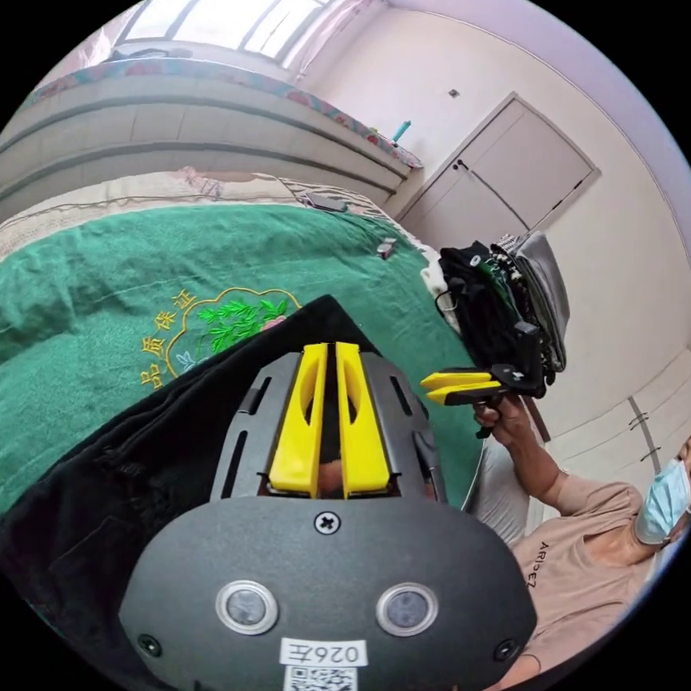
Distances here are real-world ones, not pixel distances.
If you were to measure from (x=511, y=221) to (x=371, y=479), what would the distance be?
2.526 m

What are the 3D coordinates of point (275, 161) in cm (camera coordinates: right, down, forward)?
(-39.7, -108.7, 102.9)

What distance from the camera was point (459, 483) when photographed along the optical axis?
33.8 centimetres

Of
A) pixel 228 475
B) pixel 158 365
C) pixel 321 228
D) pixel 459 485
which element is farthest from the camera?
pixel 321 228

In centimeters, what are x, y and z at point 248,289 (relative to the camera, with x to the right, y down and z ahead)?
(-14.5, -8.4, 31.3)

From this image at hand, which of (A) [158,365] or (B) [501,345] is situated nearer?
(A) [158,365]

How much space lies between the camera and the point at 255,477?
59 millimetres

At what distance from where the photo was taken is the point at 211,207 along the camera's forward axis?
34.2cm

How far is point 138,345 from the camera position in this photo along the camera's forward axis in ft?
0.614

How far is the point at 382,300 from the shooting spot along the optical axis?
494 millimetres

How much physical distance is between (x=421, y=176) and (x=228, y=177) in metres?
2.196

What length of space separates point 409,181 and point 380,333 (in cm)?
234.9

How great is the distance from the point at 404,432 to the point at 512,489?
0.496 metres

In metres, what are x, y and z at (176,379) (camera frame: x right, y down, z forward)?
(-0.174, 0.034, 0.190)

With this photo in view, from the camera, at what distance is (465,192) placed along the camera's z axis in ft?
5.663

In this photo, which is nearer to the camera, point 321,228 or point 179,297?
point 179,297

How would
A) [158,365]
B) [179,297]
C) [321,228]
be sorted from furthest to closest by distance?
[321,228], [179,297], [158,365]

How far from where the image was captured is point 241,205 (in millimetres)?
392

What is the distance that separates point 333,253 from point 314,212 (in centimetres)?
15.5

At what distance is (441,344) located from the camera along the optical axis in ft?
1.801

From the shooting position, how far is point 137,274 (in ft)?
0.692

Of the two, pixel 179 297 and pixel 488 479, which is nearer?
pixel 179 297

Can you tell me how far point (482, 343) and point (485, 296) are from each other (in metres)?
0.135
